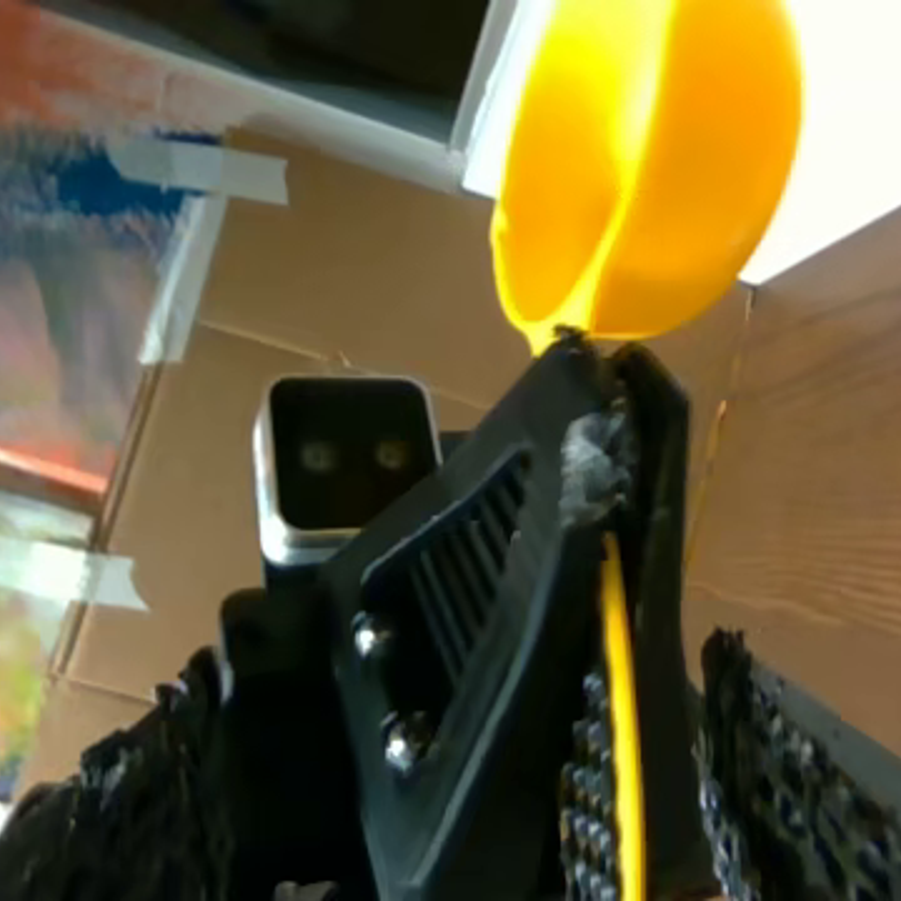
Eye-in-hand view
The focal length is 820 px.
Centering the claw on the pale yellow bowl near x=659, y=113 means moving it 1.1 in right and 2.6 in up.
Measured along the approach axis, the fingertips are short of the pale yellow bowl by 1.6 in.
